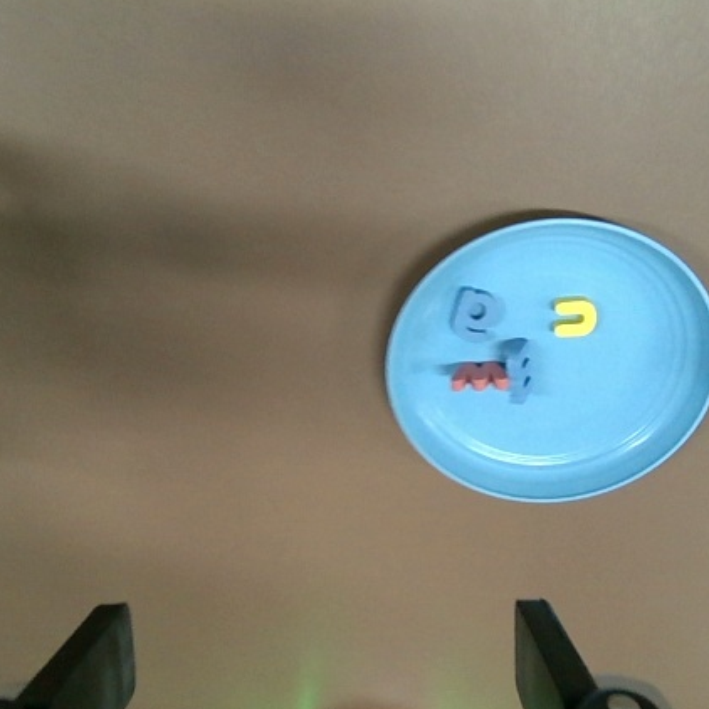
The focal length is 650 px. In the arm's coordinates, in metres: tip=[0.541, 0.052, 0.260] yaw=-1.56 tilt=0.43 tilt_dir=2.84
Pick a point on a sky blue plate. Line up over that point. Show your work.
Sky blue plate: at (572, 414)
Where the gripper would land: (406, 253)
Offset right in the picture ≈ 0.112 m
Offset up in the picture ≈ -0.105 m
Picture right, in the arm's axes = (cos(yaw), sin(yaw)) = (cos(-1.56), sin(-1.56)) = (0.011, -1.000)
Picture up, in the arm's axes = (-sin(yaw), cos(yaw)) = (1.000, 0.011)
Move = offset right × picture right + offset up × picture up = 0.112 × (0.011, -1.000) + (-0.105) × (1.000, 0.011) = (-0.104, -0.113) m
New position = tip + move = (0.541, 0.052) + (-0.104, -0.113) = (0.437, -0.061) m
Distance to move = √((-0.104)² + (-0.113)²) = 0.154 m
Lined up already (within 0.02 m)? 0.154 ≥ 0.02, so no
